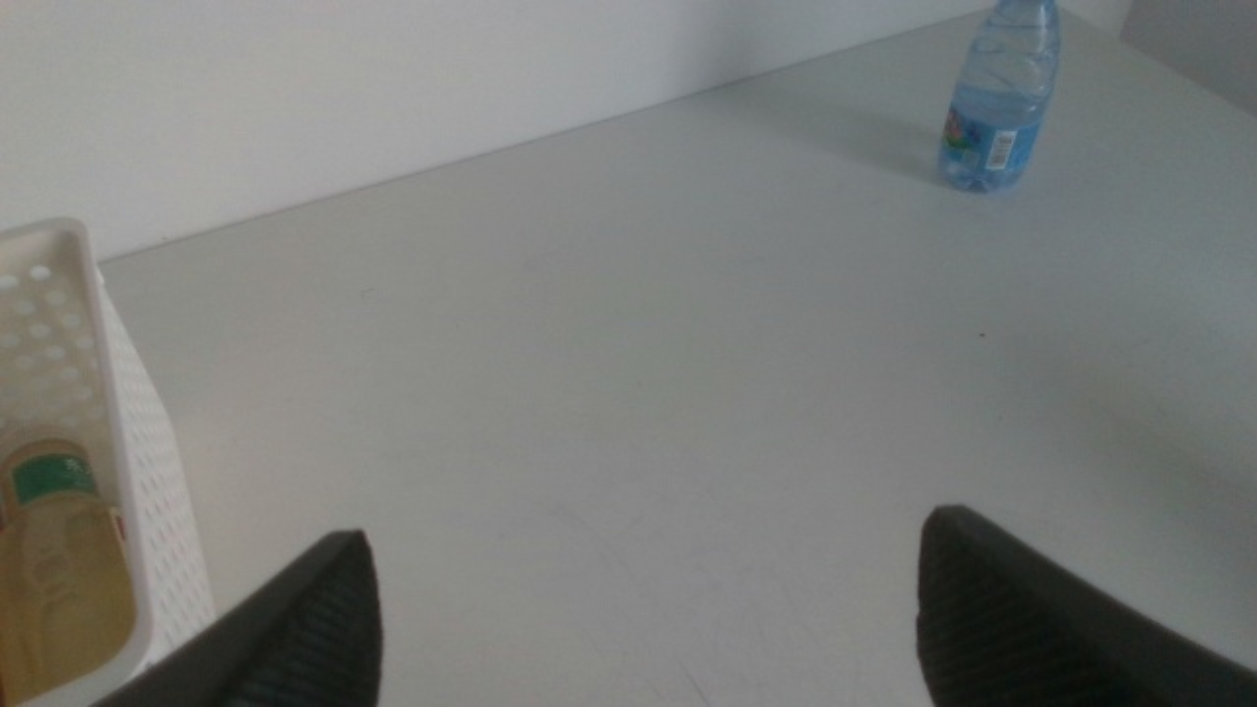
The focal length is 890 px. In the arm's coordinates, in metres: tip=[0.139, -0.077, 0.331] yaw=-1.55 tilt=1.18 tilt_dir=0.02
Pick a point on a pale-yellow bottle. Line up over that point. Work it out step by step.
Pale-yellow bottle: pixel (59, 560)
Spot straight below the gripper: below the image
Gap right in the image ≈ -0.252 m
Gap up in the image ≈ 0.154 m
Image right, in the arm's axes = (cos(yaw), sin(yaw)) = (cos(-1.55), sin(-1.55)) = (0.021, -1.000)
Image up, in the arm's axes = (-sin(yaw), cos(yaw)) = (1.000, 0.021)
Move = gap right × image right + gap up × image up = -0.252 × (0.021, -1.000) + 0.154 × (1.000, 0.021) = (0.149, 0.255) m
New position = tip + move = (0.139, -0.077) + (0.149, 0.255) = (0.288, 0.178) m
Distance to move = √(0.149² + 0.255²) = 0.295 m
Lined up before moving (within 0.02 m)? 0.295 ≥ 0.02, so no
